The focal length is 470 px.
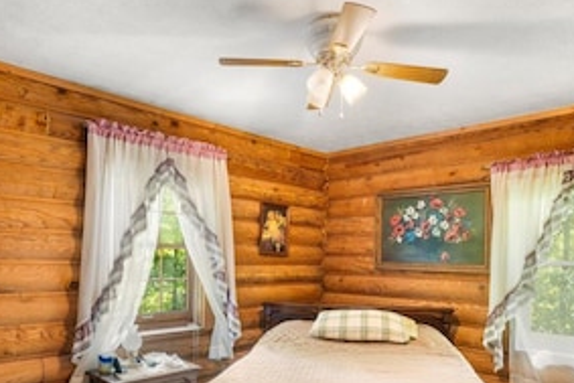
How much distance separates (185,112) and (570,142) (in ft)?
9.29

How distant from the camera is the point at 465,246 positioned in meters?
3.92

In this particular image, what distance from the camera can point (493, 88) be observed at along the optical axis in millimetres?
3204

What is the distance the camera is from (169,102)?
346 cm

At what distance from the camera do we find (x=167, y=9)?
88.5 inches

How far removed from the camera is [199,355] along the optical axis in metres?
3.68

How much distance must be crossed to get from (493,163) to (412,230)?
2.79ft

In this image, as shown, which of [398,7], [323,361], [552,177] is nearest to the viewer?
[398,7]

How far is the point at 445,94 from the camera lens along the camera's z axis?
3.31 meters

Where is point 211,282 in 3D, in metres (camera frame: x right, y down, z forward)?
(-0.61, 0.76, 3.64)

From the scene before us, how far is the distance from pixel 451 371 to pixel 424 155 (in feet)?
7.02

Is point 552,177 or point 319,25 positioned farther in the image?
point 552,177

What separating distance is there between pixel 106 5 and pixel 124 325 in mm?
2009

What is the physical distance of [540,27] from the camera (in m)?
2.44

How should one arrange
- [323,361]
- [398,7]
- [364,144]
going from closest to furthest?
1. [398,7]
2. [323,361]
3. [364,144]

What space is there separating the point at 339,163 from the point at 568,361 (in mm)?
2615

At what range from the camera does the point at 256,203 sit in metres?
4.25

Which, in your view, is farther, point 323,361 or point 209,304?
point 209,304

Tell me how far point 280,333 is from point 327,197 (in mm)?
1819

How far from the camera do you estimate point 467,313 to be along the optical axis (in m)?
3.82

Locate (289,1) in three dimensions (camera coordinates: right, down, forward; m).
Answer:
(0.00, -0.78, 2.16)

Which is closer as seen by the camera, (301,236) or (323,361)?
(323,361)

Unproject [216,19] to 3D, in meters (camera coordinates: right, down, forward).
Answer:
(-0.34, -0.77, 2.33)
